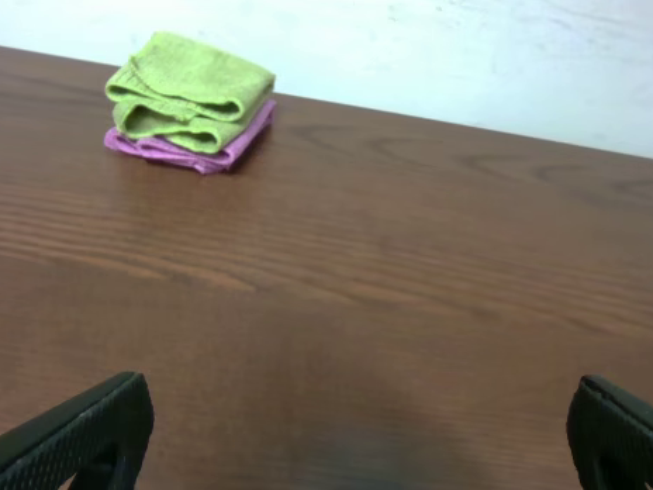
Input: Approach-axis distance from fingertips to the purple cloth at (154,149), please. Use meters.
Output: 0.329 m.
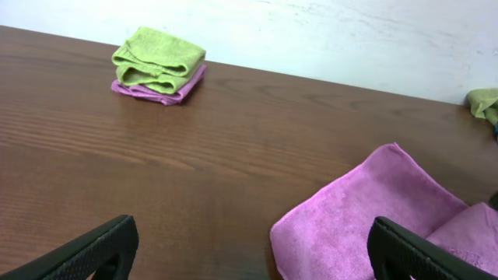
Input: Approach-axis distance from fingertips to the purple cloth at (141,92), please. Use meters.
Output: 0.328 m.
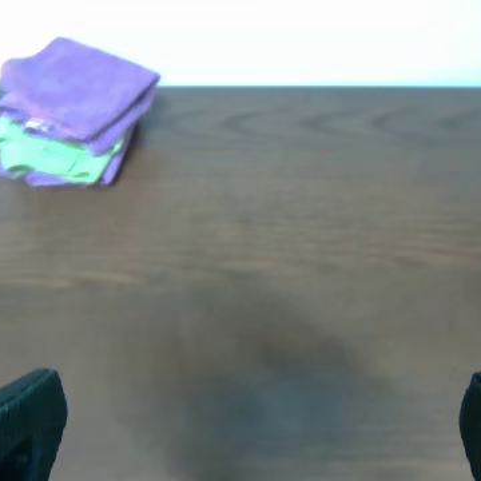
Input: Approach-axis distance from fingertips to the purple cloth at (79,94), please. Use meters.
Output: 0.395 m.
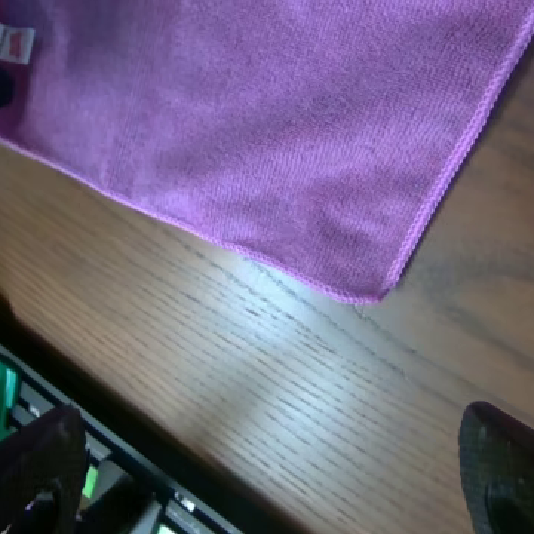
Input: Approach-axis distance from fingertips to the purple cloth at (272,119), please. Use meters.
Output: 0.156 m.
